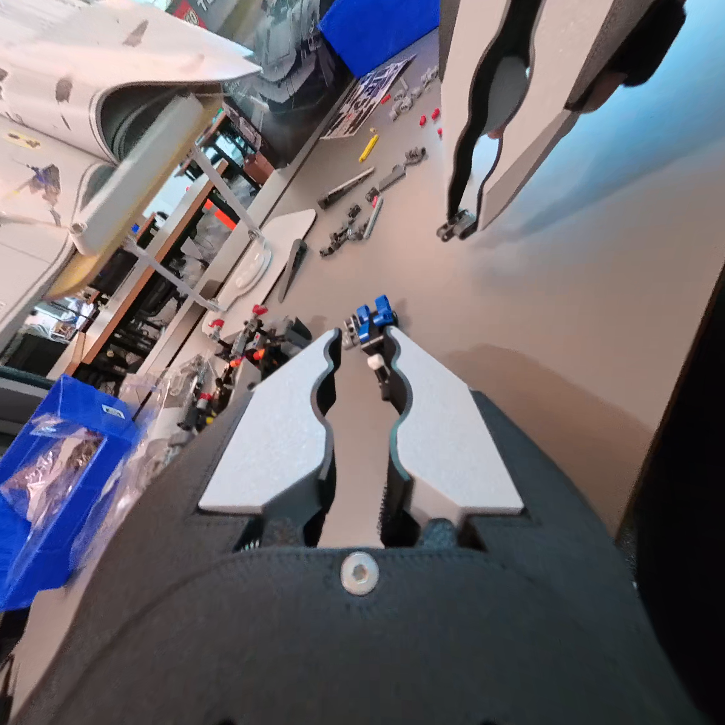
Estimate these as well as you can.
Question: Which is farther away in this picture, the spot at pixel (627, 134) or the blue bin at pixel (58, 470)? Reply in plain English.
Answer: It's the blue bin at pixel (58, 470).

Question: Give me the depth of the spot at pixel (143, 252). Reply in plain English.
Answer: Roughly 13.5 inches from the viewpoint.

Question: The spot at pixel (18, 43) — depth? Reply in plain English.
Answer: The camera is 13.7 inches from the spot at pixel (18, 43).

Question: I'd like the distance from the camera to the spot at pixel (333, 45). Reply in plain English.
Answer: About 22.4 inches from the camera.

